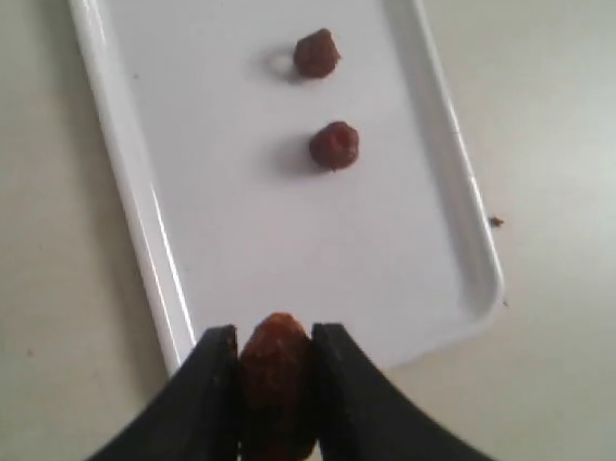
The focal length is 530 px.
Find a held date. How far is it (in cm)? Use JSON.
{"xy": [275, 403], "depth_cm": 10.2}
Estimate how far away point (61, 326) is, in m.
0.25
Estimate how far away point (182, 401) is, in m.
0.09
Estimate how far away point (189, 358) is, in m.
0.10
